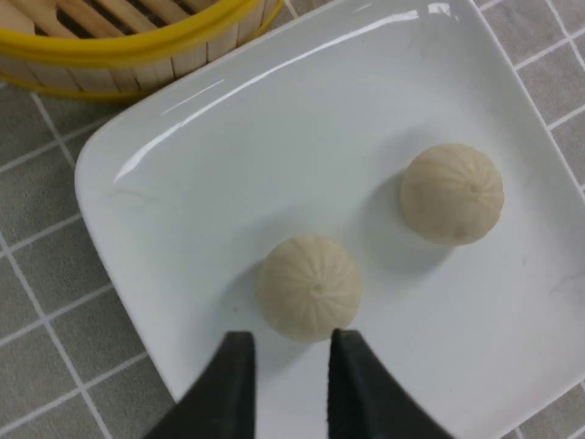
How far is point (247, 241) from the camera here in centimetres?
28.8

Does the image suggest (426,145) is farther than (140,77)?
Yes

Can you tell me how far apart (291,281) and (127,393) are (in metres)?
0.102

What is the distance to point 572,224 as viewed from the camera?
1.033ft

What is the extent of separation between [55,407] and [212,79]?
181 millimetres

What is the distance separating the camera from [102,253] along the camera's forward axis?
0.259m

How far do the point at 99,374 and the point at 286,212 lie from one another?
0.413 feet

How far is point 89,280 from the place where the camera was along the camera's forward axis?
0.275 m

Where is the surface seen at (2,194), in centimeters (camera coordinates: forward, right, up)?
(27.2, -14.5, 1.2)

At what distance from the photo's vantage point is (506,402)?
30.2 cm

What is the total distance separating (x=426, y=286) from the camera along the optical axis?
1.000 ft

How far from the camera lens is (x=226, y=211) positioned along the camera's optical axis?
287 mm

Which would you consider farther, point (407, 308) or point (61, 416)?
point (407, 308)

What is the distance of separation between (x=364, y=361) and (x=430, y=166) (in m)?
0.197

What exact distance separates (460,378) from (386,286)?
6.4 centimetres

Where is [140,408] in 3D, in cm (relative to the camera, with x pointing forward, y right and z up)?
(27.3, -7.6, -9.5)

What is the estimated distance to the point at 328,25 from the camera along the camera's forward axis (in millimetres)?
296

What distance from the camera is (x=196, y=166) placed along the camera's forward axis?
0.285m

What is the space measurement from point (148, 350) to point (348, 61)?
18.5 centimetres

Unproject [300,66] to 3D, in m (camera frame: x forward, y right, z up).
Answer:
(0.299, 0.004, 0.082)
